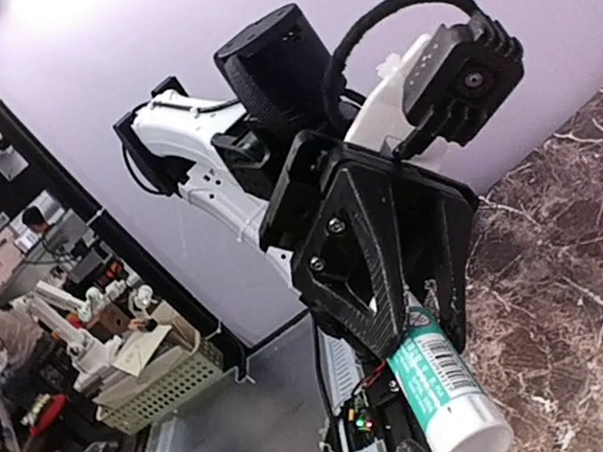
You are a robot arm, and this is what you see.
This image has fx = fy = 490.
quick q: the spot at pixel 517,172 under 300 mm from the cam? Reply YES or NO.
NO

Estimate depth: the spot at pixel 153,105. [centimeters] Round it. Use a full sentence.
Measured from the camera, the spot at pixel 153,105 is 50 cm away.

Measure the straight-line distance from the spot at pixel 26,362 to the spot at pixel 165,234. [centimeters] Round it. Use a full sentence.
The estimated distance from the spot at pixel 165,234 to the spot at pixel 26,362 is 287 cm.

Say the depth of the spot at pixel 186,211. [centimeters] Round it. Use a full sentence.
Seen from the camera, the spot at pixel 186,211 lies at a depth of 75 cm.

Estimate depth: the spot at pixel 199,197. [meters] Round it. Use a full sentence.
Measured from the camera, the spot at pixel 199,197 is 0.55 m away.

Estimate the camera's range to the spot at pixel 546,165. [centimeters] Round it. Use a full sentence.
The spot at pixel 546,165 lies at roughly 65 cm from the camera.

